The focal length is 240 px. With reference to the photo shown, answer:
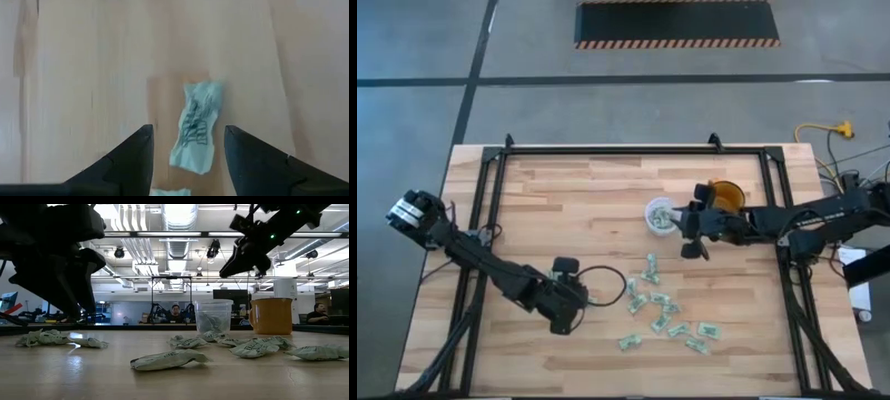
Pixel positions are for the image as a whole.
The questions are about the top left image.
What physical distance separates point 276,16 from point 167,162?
0.386ft

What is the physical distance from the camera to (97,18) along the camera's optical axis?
0.582ft

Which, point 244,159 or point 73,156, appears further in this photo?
point 73,156

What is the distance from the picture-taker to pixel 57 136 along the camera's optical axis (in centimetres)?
16.9

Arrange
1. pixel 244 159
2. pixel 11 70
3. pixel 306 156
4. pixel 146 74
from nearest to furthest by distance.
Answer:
pixel 244 159 < pixel 306 156 < pixel 146 74 < pixel 11 70

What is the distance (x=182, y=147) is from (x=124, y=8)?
0.109m

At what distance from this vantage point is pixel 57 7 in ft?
0.609

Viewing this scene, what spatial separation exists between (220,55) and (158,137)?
0.068 m

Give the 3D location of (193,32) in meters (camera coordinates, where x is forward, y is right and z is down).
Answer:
(0.162, 0.013, -0.045)

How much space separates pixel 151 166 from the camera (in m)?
0.095

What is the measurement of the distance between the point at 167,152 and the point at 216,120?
0.038 meters

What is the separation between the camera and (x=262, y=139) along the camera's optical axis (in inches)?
5.69

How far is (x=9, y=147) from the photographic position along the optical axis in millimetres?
175

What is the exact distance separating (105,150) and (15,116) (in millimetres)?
80

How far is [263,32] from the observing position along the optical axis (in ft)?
0.504

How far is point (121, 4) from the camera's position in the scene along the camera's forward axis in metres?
0.175

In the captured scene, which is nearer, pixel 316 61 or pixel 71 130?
pixel 316 61

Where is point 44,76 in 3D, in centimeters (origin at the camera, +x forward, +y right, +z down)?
(17.8, -9.9, -1.7)

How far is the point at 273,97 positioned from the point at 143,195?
10.3cm

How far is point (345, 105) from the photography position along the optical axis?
0.456 ft

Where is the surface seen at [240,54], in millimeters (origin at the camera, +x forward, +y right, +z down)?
(154, 42, -28)

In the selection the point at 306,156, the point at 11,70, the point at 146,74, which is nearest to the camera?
the point at 306,156
